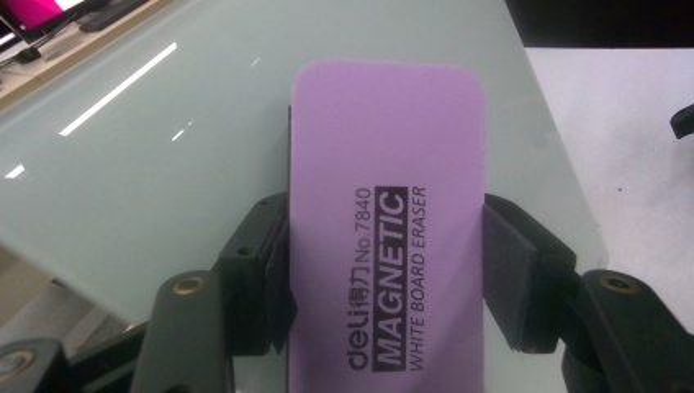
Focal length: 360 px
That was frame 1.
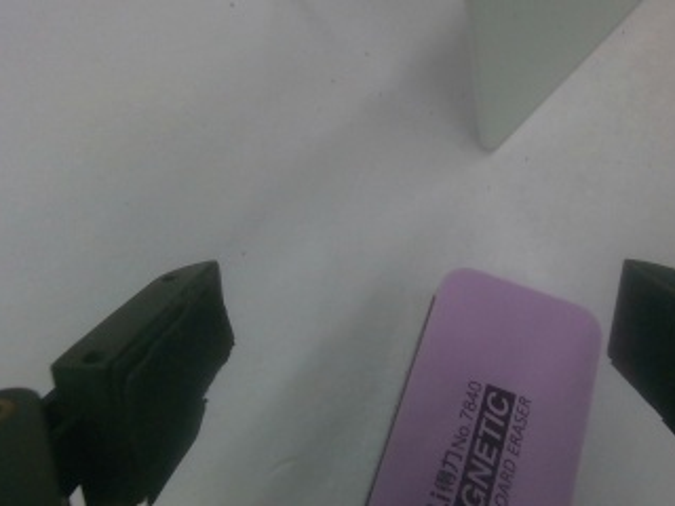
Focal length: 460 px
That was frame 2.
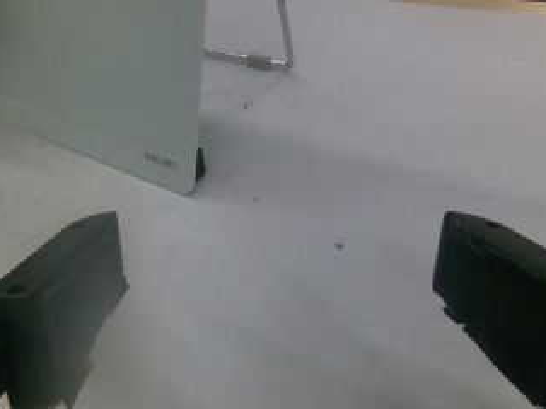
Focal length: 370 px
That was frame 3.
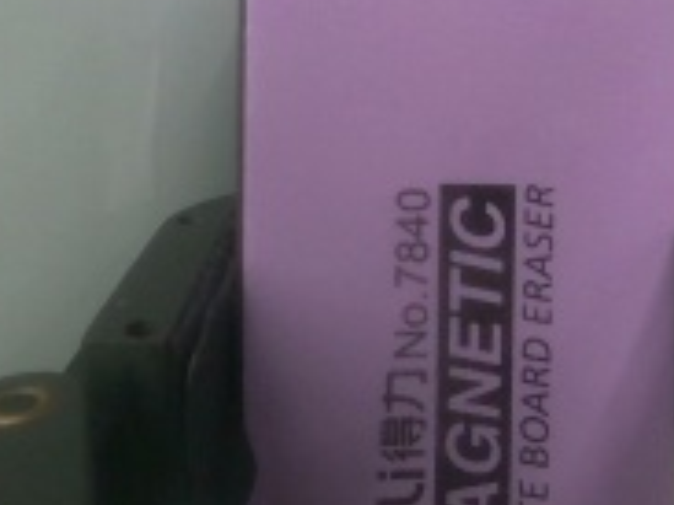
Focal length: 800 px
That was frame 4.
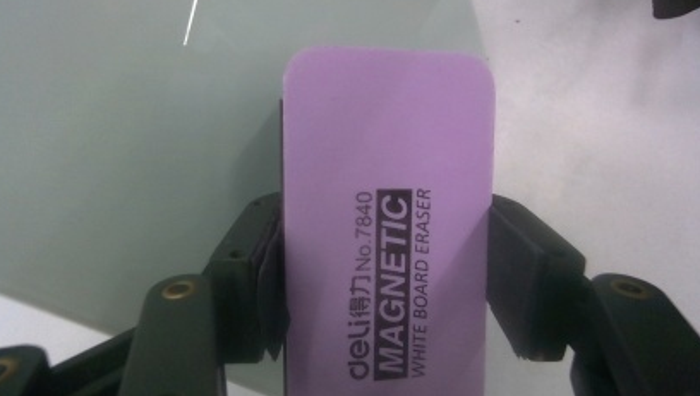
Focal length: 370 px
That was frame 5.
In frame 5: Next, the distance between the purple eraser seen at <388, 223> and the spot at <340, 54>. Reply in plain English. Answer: The segment joining the purple eraser seen at <388, 223> and the spot at <340, 54> has a length of 3.8 cm.
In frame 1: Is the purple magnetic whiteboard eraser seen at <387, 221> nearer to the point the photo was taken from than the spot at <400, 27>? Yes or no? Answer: yes
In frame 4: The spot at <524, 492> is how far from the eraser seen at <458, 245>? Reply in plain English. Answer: Between the eraser seen at <458, 245> and the spot at <524, 492>, the distance is 2.6 cm.
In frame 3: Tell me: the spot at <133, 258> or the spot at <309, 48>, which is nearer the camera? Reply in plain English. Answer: When the spot at <133, 258> and the spot at <309, 48> are compared by distance to the camera, the closer is the spot at <133, 258>.
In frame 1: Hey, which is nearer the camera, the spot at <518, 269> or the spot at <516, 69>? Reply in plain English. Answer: Of the spot at <518, 269> and the spot at <516, 69>, nearest the camera position is the spot at <518, 269>.
